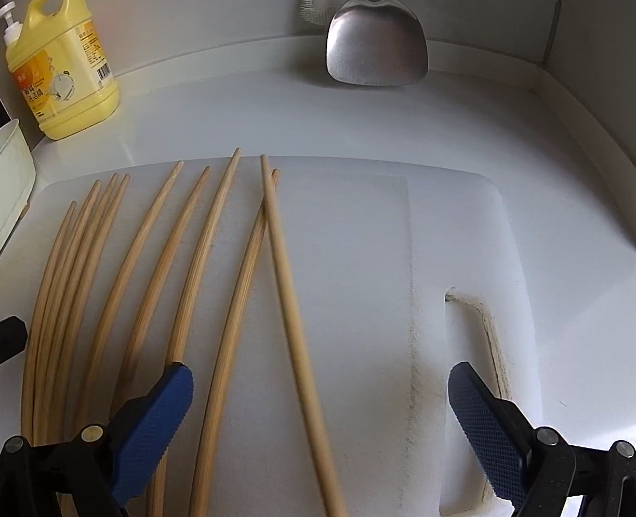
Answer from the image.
The image puts the point at (x=185, y=503) at a depth of 8.7 cm.
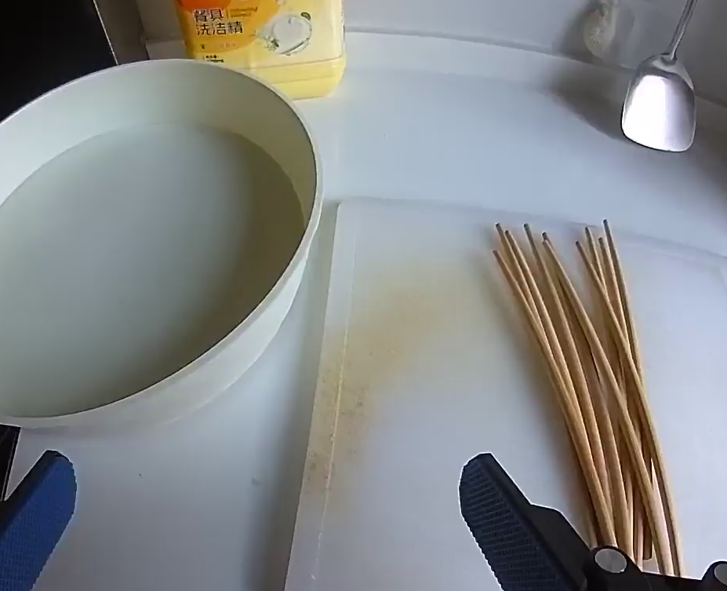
The image puts the point at (x=528, y=482) at a depth of 24.2 cm.
